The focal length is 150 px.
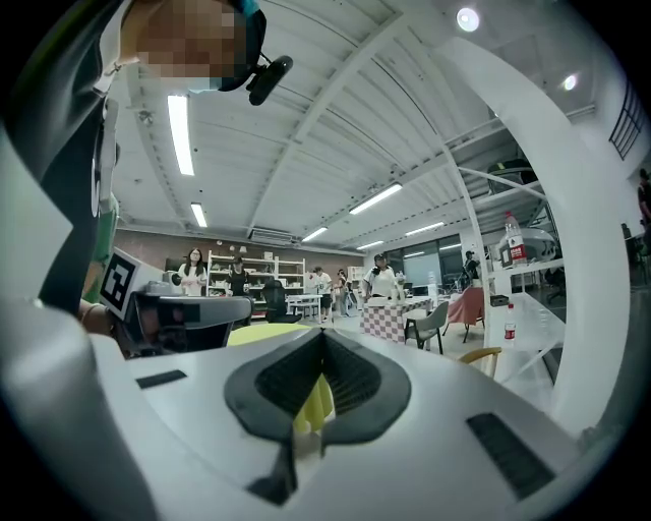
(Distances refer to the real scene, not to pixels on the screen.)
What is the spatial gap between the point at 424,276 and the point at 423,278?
80mm

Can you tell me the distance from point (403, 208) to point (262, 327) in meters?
4.00

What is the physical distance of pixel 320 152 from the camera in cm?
200.6

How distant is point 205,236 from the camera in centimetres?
411.6

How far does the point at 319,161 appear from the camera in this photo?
2.19 m

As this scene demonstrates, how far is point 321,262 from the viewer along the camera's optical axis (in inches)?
224.64

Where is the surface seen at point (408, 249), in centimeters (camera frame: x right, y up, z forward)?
(300.6, 18.8, 512.6)

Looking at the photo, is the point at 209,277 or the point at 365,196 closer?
the point at 365,196

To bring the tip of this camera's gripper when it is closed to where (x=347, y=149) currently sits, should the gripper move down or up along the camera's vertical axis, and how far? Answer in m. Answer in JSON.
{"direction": "up", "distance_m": 1.585}

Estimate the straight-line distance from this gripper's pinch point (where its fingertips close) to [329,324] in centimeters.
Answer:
416.4

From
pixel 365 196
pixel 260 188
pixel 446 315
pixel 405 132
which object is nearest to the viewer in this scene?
pixel 446 315

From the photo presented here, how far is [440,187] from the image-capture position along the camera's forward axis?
8.828 ft

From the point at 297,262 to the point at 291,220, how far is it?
1580 millimetres

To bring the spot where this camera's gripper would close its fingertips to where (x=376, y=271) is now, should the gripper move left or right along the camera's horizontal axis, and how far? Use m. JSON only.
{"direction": "right", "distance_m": 0.860}

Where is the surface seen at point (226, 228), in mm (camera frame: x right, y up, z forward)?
(-3068, 828, 4270)

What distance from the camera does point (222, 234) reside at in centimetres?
457.8

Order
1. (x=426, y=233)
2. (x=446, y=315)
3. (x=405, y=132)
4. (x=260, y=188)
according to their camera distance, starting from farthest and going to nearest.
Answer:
(x=426, y=233), (x=260, y=188), (x=405, y=132), (x=446, y=315)

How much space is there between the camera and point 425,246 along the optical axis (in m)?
4.68

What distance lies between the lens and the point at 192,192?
98.03 inches

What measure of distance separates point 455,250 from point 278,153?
17.656 feet

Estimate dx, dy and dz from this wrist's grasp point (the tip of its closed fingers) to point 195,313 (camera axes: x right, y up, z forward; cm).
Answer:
(-11.8, -0.4, 1.1)

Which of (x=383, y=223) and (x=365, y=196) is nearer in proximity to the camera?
(x=365, y=196)

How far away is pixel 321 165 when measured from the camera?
2.28 metres

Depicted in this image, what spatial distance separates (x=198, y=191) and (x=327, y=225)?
321.7 cm

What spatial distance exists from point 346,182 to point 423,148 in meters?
1.45

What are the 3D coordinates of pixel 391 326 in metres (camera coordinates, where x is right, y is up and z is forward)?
(0.751, -0.808, 1.572)

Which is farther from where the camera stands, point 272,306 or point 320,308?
point 320,308
